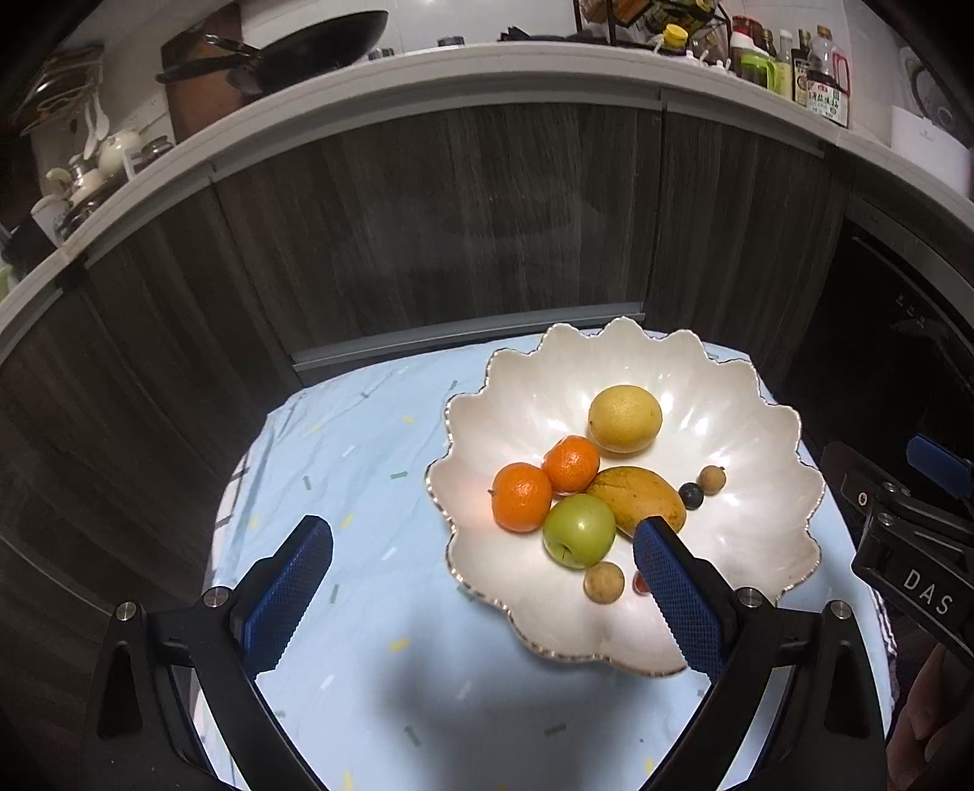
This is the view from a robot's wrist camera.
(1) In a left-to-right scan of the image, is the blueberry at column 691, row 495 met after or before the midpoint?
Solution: After
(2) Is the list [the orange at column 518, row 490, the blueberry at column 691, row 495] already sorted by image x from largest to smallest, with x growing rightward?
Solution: No
